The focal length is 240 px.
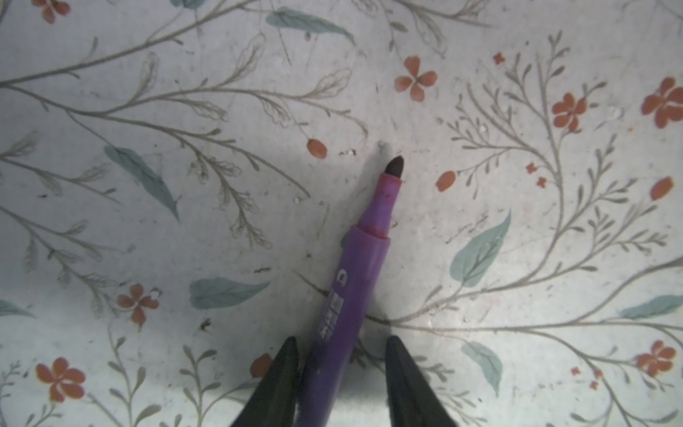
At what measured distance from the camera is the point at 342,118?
0.087 m

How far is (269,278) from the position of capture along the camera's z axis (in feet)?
0.308

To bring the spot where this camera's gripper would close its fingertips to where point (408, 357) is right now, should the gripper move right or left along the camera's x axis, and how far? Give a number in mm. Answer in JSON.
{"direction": "right", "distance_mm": 23}

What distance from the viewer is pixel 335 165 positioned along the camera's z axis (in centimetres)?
8.9

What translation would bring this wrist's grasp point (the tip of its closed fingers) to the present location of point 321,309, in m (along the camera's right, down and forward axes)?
(-0.008, -0.015, 0.001)

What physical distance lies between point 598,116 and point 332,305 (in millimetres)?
117

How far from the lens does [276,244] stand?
0.092 m

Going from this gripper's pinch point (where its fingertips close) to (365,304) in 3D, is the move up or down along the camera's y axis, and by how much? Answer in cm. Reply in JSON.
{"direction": "up", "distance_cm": 2.2}

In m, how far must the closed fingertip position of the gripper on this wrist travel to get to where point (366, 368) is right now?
0.015

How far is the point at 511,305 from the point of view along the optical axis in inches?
3.80

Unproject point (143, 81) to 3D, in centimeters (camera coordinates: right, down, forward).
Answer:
(-7.1, -4.4, 8.5)

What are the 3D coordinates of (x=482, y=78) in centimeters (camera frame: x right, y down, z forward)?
(5.1, -4.5, 8.6)

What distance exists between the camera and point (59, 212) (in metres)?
0.090

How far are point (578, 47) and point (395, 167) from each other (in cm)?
7.7

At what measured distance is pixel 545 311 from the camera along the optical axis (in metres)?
0.097

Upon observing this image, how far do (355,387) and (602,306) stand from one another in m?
0.105

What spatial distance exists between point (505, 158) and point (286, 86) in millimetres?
85

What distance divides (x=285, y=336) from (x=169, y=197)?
0.220 ft

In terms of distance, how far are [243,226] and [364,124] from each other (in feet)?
0.190

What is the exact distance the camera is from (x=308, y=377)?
0.084 m

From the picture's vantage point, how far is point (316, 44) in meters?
0.085

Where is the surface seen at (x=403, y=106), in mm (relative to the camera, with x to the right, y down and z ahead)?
(22, -36, 87)

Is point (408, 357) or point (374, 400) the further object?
point (374, 400)
